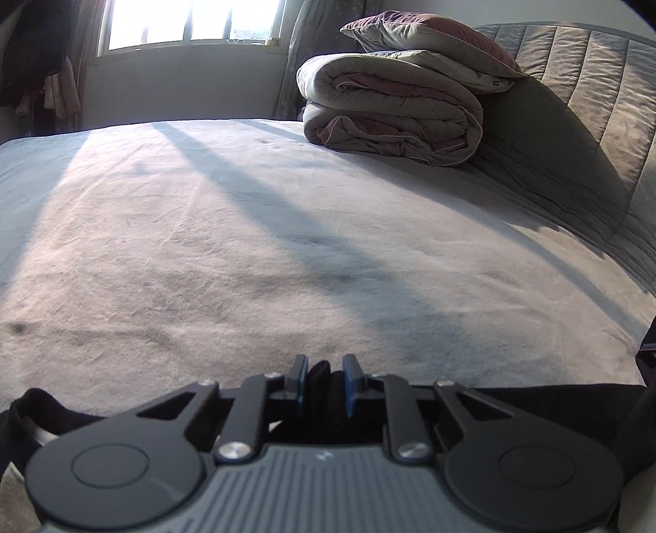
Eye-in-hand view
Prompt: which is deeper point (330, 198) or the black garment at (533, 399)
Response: point (330, 198)

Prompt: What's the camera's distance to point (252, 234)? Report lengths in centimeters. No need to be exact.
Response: approx. 28 cm

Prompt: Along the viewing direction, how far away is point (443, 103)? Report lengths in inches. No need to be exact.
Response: approx. 26 in

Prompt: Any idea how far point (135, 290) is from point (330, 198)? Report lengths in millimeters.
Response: approx. 266 mm

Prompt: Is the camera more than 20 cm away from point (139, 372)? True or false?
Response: false

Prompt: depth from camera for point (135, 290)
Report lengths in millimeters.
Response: approx. 190 mm

